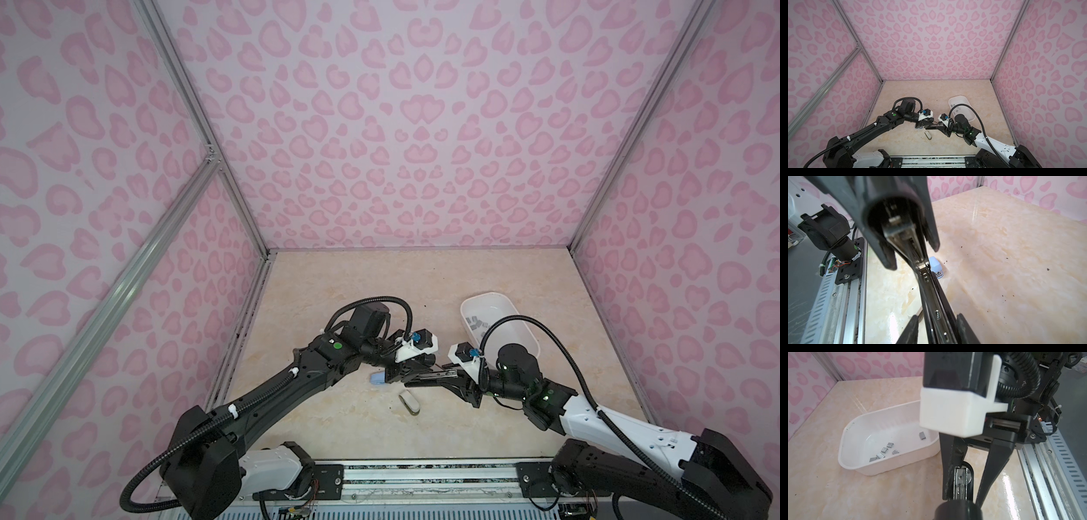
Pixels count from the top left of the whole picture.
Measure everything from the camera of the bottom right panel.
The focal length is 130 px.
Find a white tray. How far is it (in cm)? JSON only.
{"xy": [896, 464], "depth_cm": 32.1}
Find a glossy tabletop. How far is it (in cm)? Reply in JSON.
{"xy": [856, 516], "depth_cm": 28.5}
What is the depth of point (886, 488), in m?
0.315
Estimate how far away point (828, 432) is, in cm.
42.6
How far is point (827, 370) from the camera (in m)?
0.569
